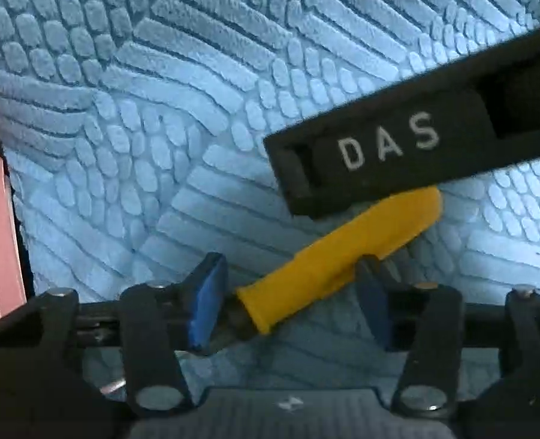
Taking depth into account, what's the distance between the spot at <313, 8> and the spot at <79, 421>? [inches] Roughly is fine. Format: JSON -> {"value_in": 8}
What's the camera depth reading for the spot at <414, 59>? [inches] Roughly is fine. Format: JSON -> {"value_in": 9}
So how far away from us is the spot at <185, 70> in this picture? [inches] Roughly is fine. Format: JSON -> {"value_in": 8}
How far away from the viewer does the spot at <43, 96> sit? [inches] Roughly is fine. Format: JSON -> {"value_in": 6}
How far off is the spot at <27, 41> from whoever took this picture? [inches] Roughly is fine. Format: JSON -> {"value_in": 5}
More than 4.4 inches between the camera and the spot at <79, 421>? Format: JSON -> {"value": false}
